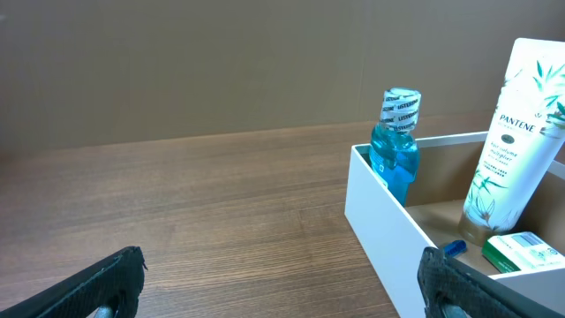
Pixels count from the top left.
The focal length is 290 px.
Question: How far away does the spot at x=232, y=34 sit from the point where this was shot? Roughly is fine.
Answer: It's roughly 52 cm from the lens.

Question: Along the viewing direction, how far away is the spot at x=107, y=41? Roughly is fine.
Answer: About 49 cm.

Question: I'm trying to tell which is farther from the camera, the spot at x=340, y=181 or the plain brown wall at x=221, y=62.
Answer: The plain brown wall at x=221, y=62.

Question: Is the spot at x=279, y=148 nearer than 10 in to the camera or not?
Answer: no

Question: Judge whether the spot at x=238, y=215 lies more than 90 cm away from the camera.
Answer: no

